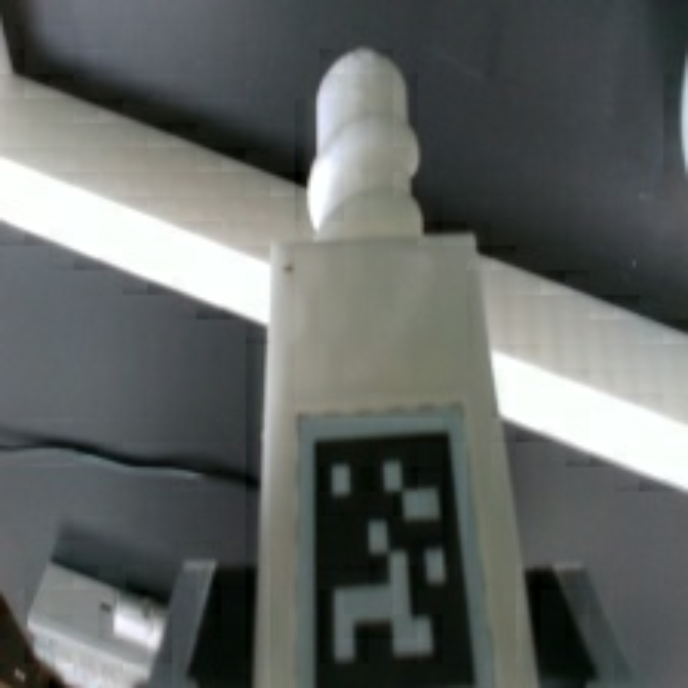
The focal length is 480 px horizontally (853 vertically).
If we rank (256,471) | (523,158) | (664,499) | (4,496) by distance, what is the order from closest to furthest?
1. (523,158)
2. (664,499)
3. (256,471)
4. (4,496)

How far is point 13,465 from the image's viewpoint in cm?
35.6

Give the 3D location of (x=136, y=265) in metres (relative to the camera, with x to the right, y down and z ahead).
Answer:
(-0.090, -0.017, 0.205)

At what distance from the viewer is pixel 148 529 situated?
36.7cm

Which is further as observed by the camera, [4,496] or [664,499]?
[4,496]

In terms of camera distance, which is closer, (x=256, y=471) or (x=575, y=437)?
(x=575, y=437)

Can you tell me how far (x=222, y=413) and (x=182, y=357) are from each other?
3.1 centimetres

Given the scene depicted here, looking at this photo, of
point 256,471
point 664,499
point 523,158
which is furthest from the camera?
point 256,471

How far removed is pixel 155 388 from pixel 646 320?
255 mm

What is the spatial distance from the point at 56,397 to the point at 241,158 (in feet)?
0.60

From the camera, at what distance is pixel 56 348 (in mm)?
286

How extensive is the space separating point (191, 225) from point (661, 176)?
0.582ft

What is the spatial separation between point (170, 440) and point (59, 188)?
0.453ft

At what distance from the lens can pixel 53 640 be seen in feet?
1.30

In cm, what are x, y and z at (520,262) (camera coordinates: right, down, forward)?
(7.2, -1.8, 20.5)

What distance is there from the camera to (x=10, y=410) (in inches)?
12.75

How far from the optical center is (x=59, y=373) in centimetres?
29.6

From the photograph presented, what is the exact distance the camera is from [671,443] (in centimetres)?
19.2

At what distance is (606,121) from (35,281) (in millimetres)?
277

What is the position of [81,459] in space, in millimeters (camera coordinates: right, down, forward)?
(-184, 47, 336)

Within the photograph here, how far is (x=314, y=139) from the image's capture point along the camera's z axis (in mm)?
197

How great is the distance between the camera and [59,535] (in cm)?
39.7

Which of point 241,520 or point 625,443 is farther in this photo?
point 241,520
